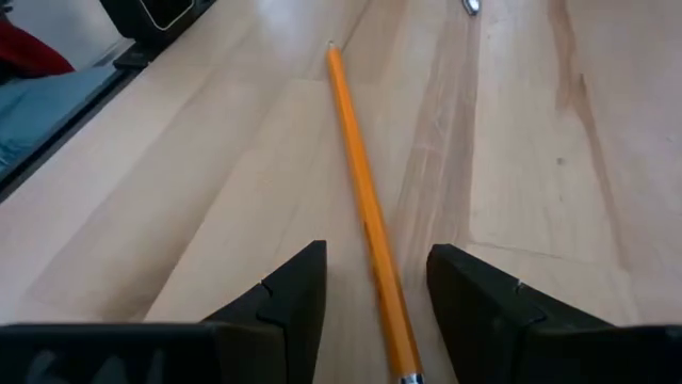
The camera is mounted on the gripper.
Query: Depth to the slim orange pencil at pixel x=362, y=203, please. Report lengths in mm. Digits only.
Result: 124
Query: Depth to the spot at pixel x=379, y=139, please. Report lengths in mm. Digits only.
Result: 147
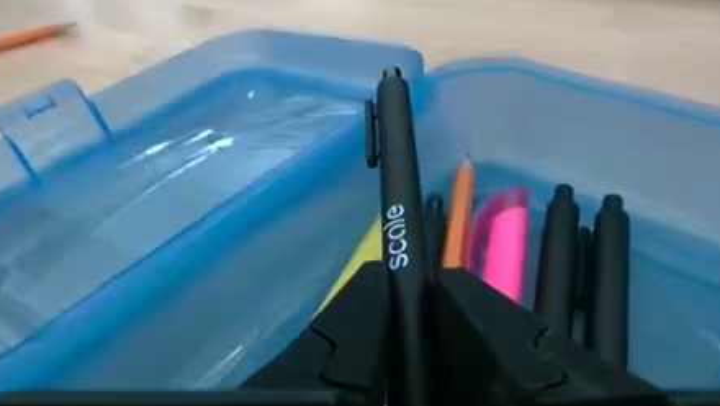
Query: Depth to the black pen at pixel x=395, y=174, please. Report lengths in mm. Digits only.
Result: 126
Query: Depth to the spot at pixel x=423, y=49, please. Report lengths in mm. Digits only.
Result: 289
